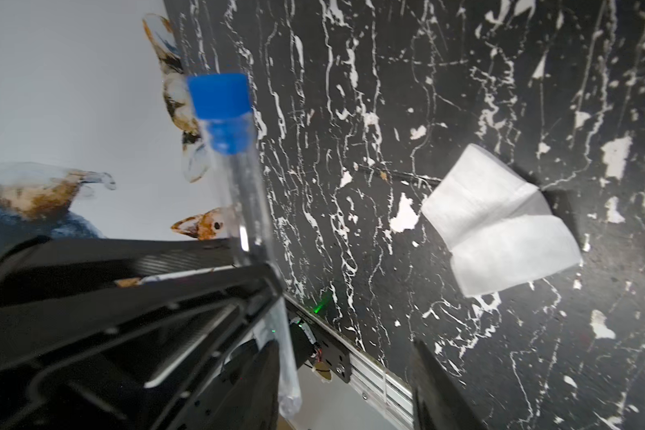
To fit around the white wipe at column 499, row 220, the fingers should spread 3.1 inches.
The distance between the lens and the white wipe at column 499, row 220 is 7.3 inches.
